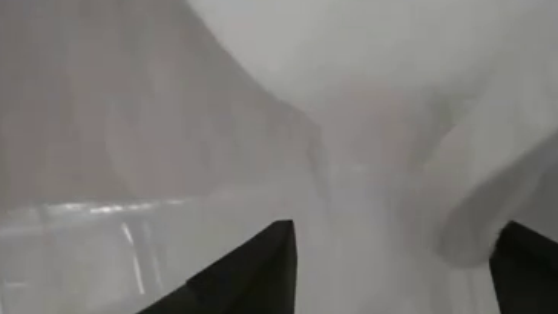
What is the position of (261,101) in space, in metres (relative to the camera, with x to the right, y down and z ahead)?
(-0.005, -0.018, 0.166)

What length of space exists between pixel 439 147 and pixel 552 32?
0.04 meters

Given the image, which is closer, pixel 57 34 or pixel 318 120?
pixel 318 120

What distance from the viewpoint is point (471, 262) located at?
13.2cm

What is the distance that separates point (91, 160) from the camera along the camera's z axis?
0.21 metres

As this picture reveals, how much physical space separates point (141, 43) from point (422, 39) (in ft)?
0.35

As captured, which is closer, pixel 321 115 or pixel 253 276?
pixel 253 276

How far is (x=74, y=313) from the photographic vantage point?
0.23 m

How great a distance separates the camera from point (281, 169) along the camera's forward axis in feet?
0.54

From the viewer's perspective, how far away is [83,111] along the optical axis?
0.21 metres

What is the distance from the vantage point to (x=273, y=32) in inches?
6.33

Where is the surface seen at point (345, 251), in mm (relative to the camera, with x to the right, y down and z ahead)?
(21, 30, 153)

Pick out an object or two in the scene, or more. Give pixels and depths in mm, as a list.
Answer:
- cloth (373, 32): 142 mm

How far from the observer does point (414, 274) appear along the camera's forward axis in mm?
141

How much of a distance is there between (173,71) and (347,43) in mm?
70

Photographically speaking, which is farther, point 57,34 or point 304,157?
point 57,34

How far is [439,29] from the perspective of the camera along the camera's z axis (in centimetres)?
13.2
